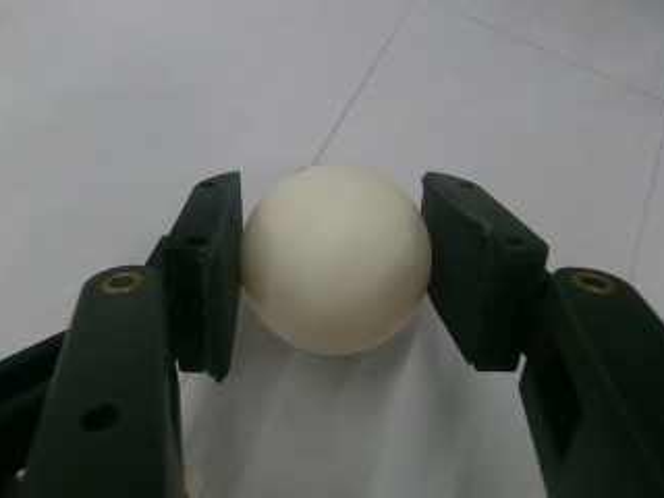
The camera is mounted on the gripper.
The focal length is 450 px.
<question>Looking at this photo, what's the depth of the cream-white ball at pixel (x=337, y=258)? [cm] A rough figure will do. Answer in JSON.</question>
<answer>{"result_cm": 8}</answer>
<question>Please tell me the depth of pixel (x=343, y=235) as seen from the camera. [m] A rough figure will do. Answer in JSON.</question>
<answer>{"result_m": 0.08}</answer>
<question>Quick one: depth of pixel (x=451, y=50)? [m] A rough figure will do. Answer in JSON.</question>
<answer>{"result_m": 0.15}</answer>
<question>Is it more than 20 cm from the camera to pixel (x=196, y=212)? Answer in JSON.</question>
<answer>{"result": false}</answer>
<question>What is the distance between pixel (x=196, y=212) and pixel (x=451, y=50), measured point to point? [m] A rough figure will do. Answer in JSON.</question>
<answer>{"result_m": 0.11}</answer>
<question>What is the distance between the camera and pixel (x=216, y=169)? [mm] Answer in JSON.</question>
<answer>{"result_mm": 124}</answer>
